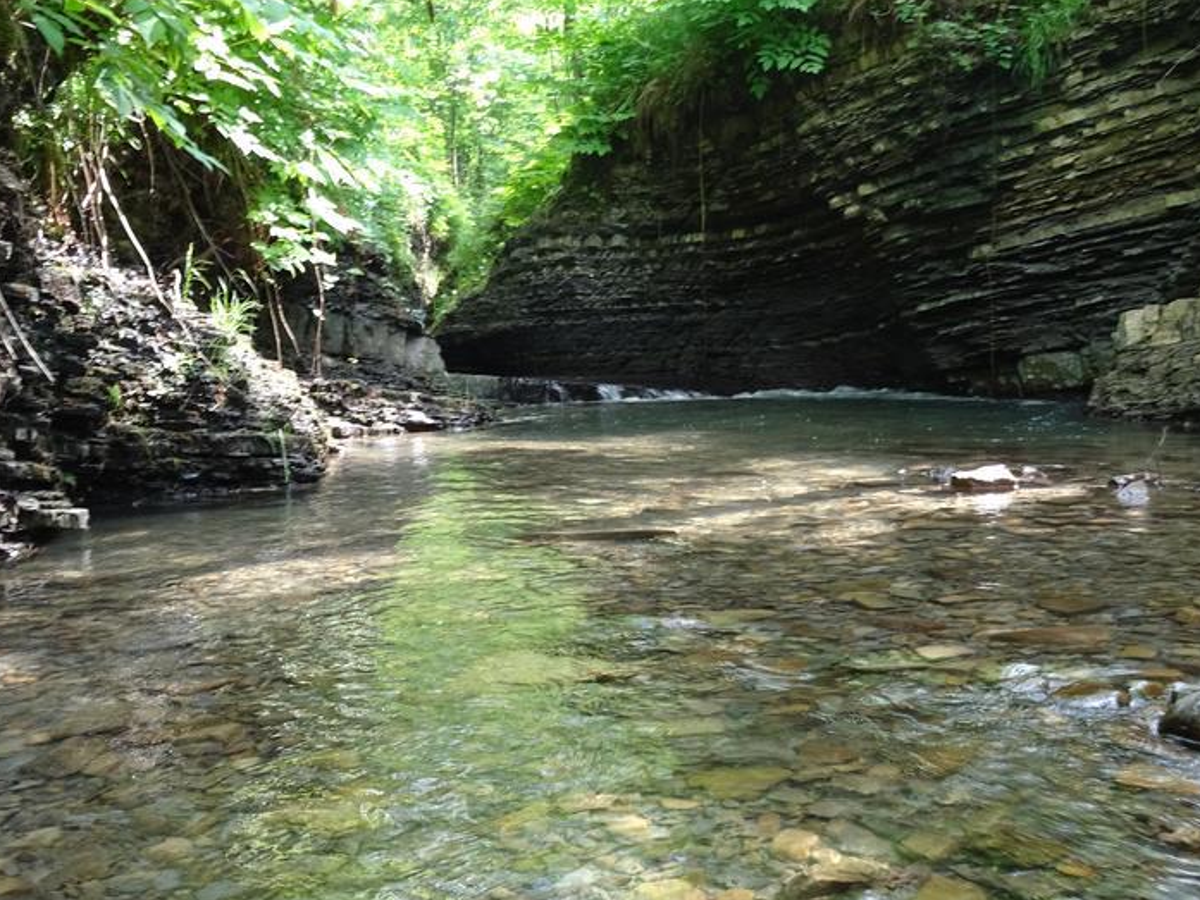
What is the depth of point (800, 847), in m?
1.83
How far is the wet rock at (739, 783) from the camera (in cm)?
209.6
